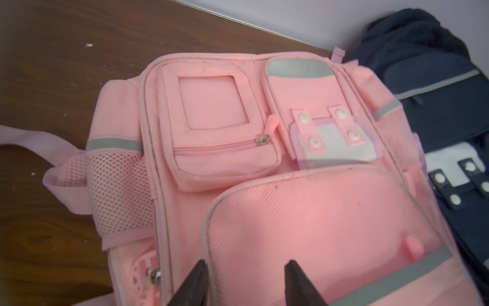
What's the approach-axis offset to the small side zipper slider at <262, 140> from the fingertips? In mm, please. About 108 mm.
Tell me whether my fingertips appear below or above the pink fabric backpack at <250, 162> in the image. Below.
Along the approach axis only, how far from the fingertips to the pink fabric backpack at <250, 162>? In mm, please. About 87 mm.
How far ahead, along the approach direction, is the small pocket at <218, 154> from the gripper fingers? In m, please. About 0.086 m.
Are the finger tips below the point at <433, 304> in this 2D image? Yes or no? No.
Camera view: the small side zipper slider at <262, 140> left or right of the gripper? Right.
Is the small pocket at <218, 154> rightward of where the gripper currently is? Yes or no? No.
